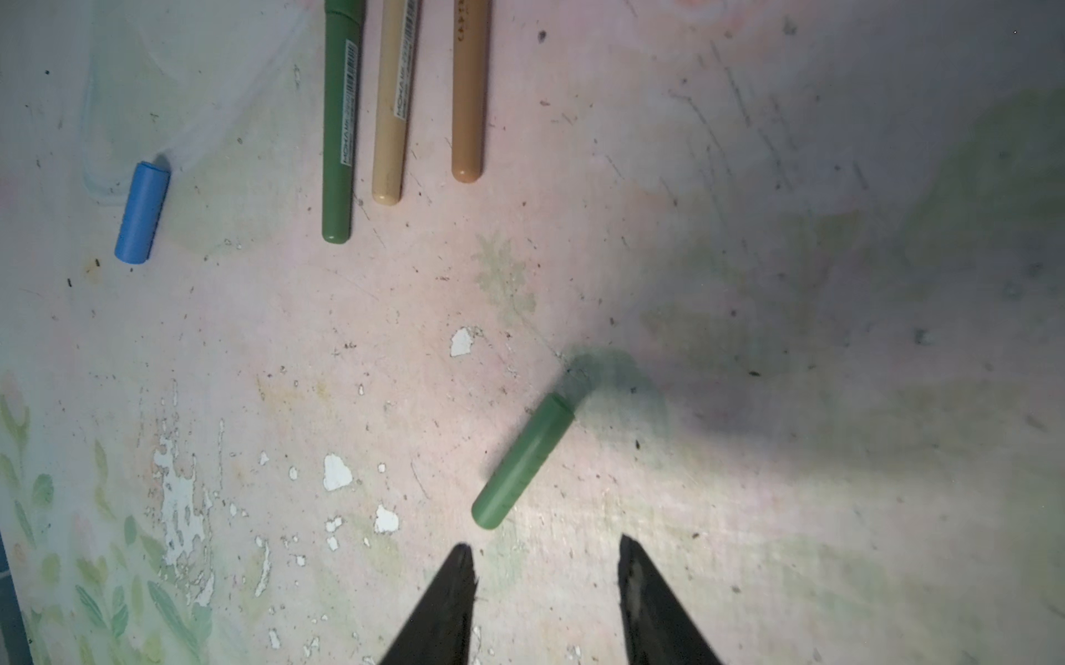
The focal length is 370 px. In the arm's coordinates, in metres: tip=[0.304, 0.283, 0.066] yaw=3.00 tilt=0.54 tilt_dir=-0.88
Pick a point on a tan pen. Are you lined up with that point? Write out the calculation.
Tan pen: pixel (401, 24)
Where the gripper would land: (591, 476)
Offset right in the picture: about -0.070 m
Offset up in the picture: about 0.156 m
Picture right, in the arm's axes = (cos(yaw), sin(yaw)) = (cos(3.00), sin(3.00)) = (-0.990, 0.141)
Picture up, in the arm's axes = (-sin(yaw), cos(yaw)) = (-0.141, -0.990)
Move = offset right * picture right + offset up * picture up = -0.070 * (-0.990, 0.141) + 0.156 * (-0.141, -0.990) = (0.047, -0.164) m
New position = tip + move = (0.304, 0.283) + (0.047, -0.164) = (0.351, 0.119) m
Distance to move = sqrt(0.047^2 + (-0.164)^2) = 0.171 m
Lined up (within 0.02 m)? 0.171 >= 0.02, so no
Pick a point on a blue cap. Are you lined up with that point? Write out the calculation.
Blue cap: pixel (150, 183)
Where the gripper would land: (591, 476)
Offset right in the picture: about -0.240 m
Offset up in the picture: about 0.120 m
Picture right, in the arm's axes = (cos(yaw), sin(yaw)) = (cos(3.00), sin(3.00)) = (-0.990, 0.141)
Picture up, in the arm's axes = (-sin(yaw), cos(yaw)) = (-0.141, -0.990)
Move = offset right * picture right + offset up * picture up = -0.240 * (-0.990, 0.141) + 0.120 * (-0.141, -0.990) = (0.221, -0.153) m
New position = tip + move = (0.304, 0.283) + (0.221, -0.153) = (0.525, 0.130) m
Distance to move = sqrt(0.221^2 + (-0.153)^2) = 0.269 m
Lined up (within 0.02 m)? 0.269 >= 0.02, so no
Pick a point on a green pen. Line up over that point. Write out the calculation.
Green pen: pixel (338, 114)
Where the gripper would land: (591, 476)
Offset right in the picture: about -0.104 m
Offset up in the picture: about 0.132 m
Picture right, in the arm's axes = (cos(yaw), sin(yaw)) = (cos(3.00), sin(3.00)) = (-0.990, 0.141)
Picture up, in the arm's axes = (-sin(yaw), cos(yaw)) = (-0.141, -0.990)
Move = offset right * picture right + offset up * picture up = -0.104 * (-0.990, 0.141) + 0.132 * (-0.141, -0.990) = (0.084, -0.145) m
New position = tip + move = (0.304, 0.283) + (0.084, -0.145) = (0.388, 0.138) m
Distance to move = sqrt(0.084^2 + (-0.145)^2) = 0.168 m
Lined up before moving (within 0.02 m)? 0.168 >= 0.02, so no
